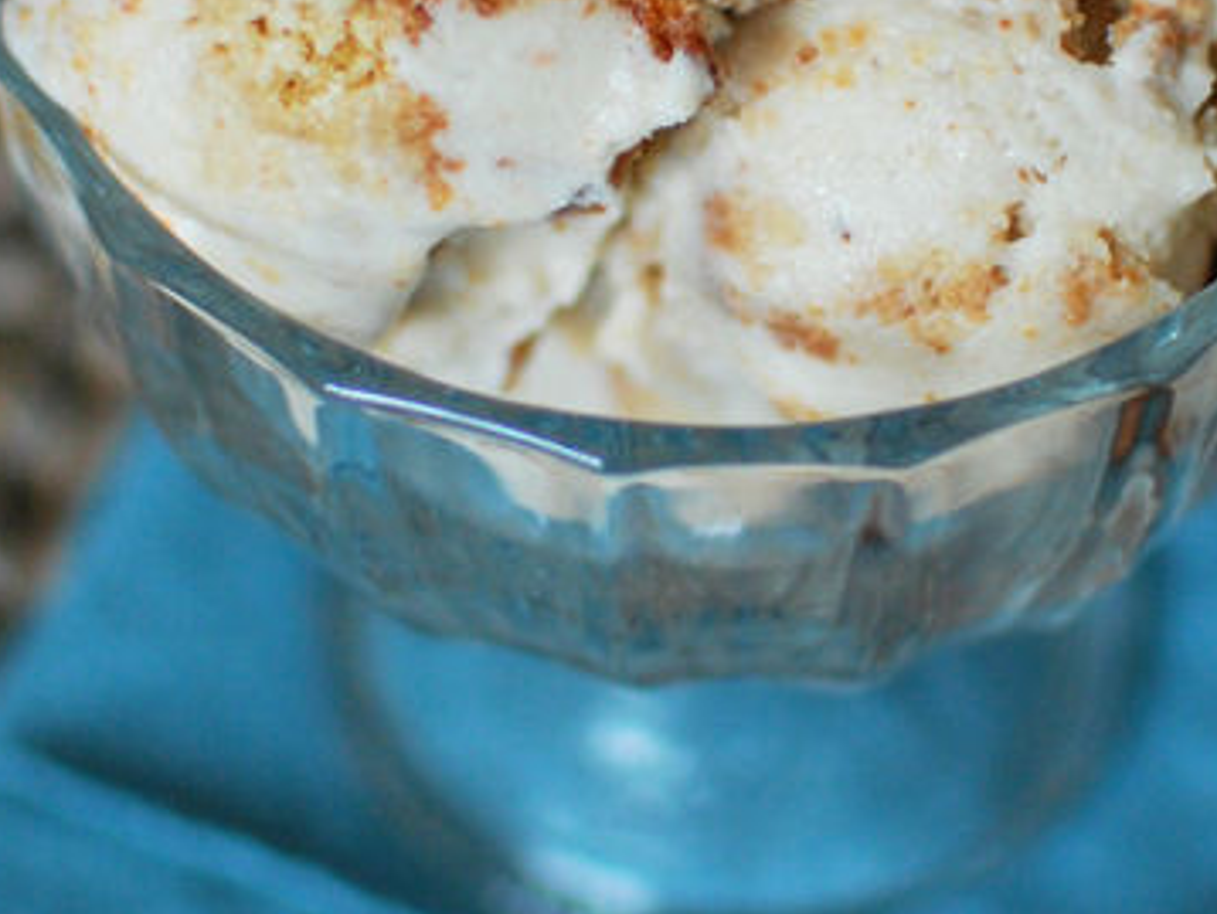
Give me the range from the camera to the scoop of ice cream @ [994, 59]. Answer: 26.2cm
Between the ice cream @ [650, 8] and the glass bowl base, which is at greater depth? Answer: the glass bowl base
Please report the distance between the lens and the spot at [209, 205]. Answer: 25.9cm
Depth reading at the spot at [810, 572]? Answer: 26.8cm
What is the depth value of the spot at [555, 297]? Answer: 26.7cm
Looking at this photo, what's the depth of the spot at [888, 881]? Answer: 31.9cm
